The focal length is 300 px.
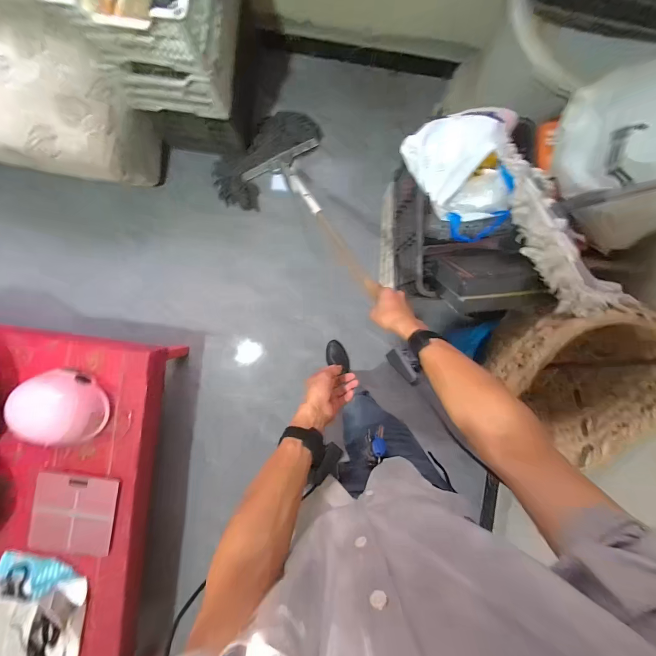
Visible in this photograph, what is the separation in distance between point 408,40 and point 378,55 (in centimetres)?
13.5

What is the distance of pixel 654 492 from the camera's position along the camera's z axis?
77.7 centimetres

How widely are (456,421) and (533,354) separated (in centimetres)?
49.3

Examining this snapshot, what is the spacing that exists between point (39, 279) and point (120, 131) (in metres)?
0.921

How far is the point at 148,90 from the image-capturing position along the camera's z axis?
3.286 ft

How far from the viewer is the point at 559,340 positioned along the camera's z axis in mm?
712

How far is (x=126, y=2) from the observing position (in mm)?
742

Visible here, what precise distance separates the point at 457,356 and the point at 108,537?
4.411ft

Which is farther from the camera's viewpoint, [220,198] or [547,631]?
[220,198]

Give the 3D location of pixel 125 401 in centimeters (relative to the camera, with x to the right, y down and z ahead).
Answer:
(-71.0, 25.8, 104.9)

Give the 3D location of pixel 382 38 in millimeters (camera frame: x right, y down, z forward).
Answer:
(230, -1218, 1262)

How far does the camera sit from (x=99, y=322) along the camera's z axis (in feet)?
5.109

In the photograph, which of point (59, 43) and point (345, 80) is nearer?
point (59, 43)

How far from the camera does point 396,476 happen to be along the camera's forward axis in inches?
19.61

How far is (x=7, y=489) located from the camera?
1.068m

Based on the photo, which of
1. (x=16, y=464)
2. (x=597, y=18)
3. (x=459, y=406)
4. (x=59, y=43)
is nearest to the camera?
(x=459, y=406)

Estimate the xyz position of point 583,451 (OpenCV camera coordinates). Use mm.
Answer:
(793, 381, 930)

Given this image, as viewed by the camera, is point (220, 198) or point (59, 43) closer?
point (59, 43)

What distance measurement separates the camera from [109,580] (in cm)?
107.8

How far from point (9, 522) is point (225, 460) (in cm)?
76.6

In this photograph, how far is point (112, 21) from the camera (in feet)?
2.574

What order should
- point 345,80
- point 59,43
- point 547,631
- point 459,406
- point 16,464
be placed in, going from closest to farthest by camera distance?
1. point 547,631
2. point 459,406
3. point 59,43
4. point 16,464
5. point 345,80

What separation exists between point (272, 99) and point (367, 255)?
0.912 metres
